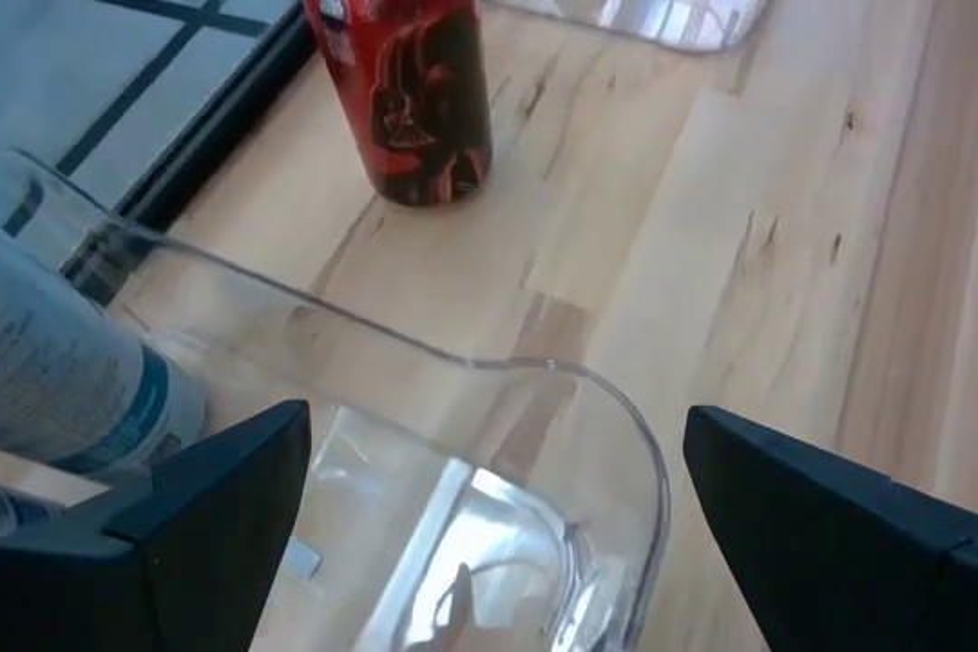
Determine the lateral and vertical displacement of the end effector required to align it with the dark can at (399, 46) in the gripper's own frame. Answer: left 28 millimeters, up 80 millimeters
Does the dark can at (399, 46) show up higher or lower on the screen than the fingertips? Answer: higher
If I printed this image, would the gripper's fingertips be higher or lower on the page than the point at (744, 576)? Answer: higher
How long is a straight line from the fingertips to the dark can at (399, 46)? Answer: about 160 millimeters
